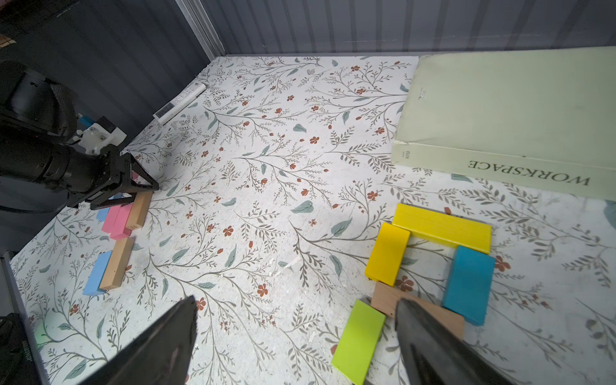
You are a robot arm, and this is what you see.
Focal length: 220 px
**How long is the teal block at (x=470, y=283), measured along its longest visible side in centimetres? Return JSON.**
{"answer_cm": 5.8}

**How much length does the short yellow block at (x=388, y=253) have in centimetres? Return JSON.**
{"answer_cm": 6.0}

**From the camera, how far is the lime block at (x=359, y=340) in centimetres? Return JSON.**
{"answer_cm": 20.2}

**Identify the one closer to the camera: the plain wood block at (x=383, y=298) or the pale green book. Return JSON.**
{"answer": "plain wood block"}

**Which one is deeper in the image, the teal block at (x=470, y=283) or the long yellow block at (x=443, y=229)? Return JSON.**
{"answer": "long yellow block"}

